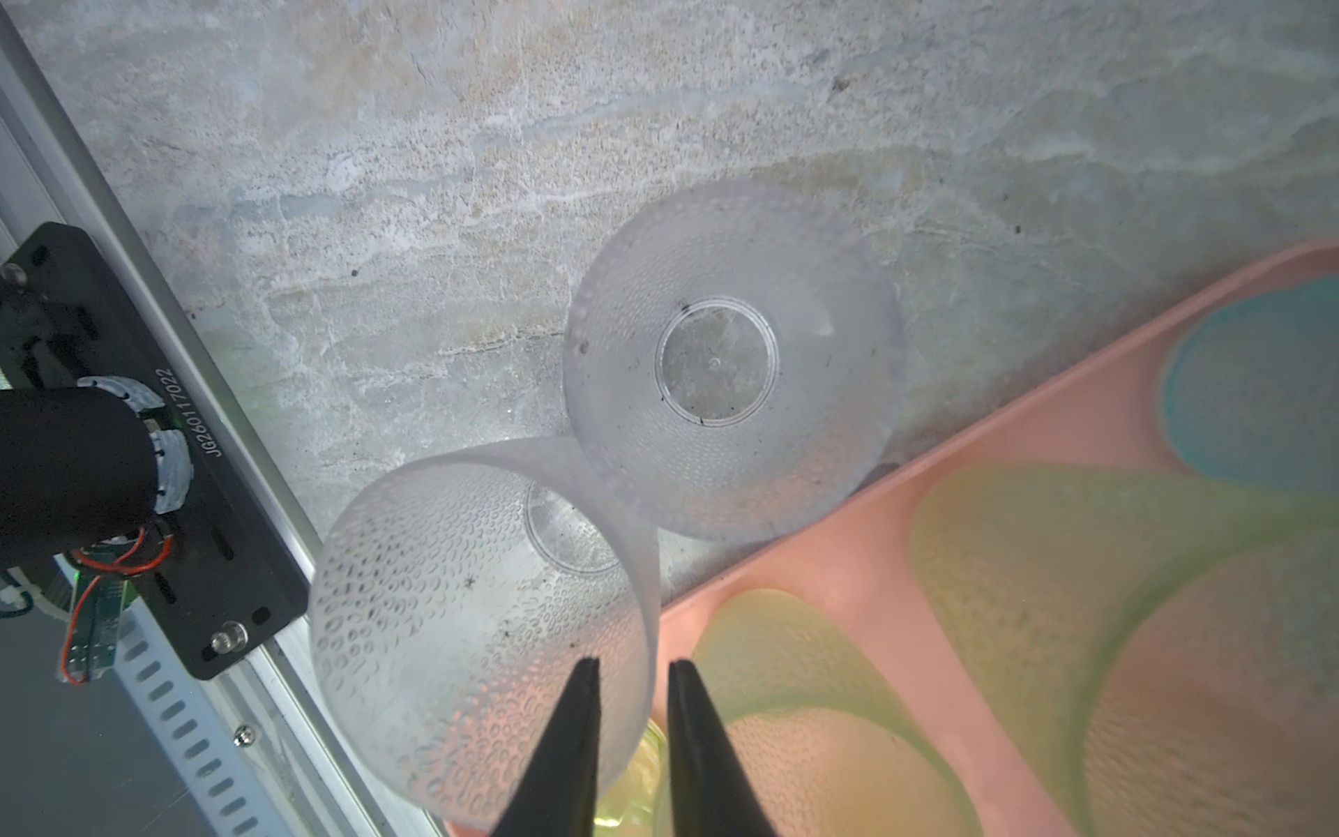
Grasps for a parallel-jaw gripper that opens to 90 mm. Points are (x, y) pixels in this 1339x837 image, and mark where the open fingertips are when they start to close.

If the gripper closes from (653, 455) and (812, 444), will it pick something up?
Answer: No

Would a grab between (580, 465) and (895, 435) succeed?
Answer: Yes

